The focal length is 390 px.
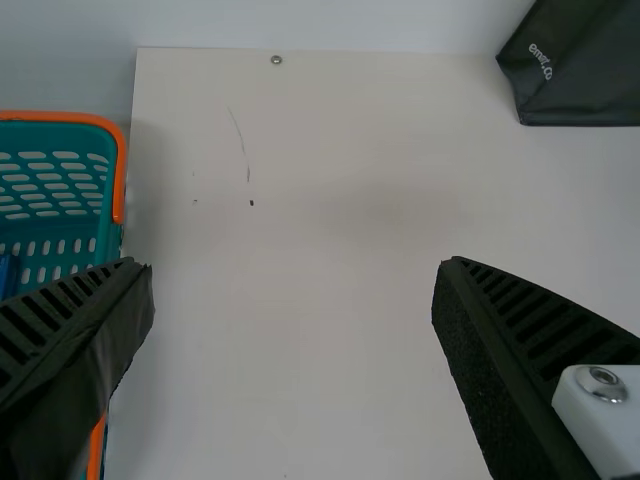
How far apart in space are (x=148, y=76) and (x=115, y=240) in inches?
9.08

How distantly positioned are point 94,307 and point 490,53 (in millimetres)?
616

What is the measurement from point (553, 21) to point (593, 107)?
0.130 metres

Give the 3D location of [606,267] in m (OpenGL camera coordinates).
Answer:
(0.329, -0.039, -0.443)

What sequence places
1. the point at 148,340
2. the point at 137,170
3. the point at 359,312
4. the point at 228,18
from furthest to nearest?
the point at 228,18 → the point at 137,170 → the point at 359,312 → the point at 148,340

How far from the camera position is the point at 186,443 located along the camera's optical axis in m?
0.320

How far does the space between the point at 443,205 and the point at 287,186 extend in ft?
0.587

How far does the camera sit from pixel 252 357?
0.354 m

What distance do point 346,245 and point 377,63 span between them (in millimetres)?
270

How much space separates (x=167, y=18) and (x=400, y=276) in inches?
15.59

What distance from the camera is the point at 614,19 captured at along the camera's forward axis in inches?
15.54

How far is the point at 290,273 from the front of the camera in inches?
15.35

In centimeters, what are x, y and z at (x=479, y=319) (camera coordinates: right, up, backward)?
(3.6, -1.9, -8.7)

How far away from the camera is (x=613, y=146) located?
52.1 centimetres

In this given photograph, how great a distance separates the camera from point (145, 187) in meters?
0.407

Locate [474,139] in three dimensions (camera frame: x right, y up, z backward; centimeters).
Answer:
(19.6, 12.0, -49.2)

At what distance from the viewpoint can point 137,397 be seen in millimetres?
328

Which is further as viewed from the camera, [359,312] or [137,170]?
[137,170]

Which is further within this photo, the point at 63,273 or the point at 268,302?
the point at 63,273

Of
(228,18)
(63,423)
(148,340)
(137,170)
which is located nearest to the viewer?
(63,423)

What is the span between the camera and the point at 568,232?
456mm

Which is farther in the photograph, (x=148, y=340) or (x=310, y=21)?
(x=310, y=21)

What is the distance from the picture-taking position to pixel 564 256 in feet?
1.449
